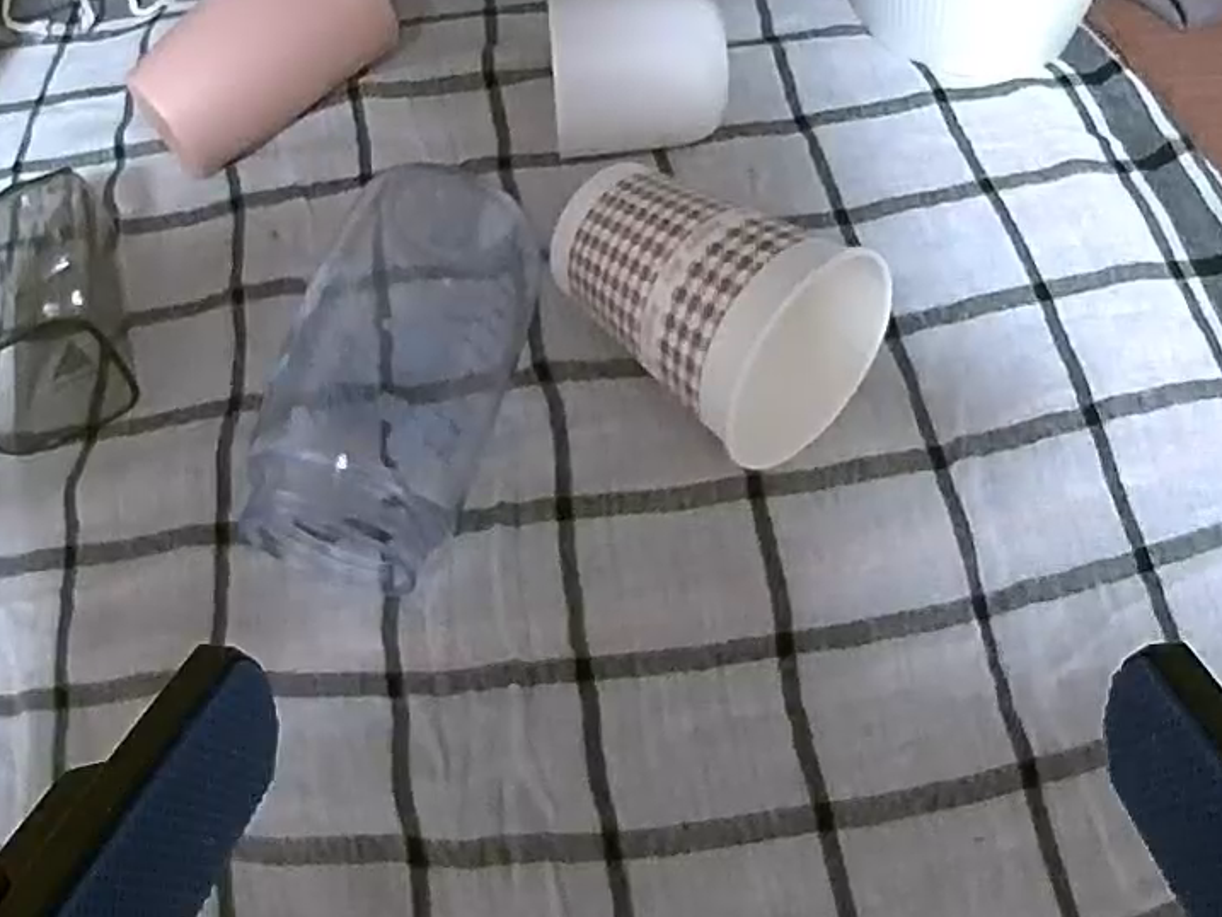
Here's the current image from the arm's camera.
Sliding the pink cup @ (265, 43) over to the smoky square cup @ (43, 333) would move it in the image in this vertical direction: down.
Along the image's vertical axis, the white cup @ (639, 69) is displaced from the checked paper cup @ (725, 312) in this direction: up.
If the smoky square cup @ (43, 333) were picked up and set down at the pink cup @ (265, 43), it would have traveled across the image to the right.
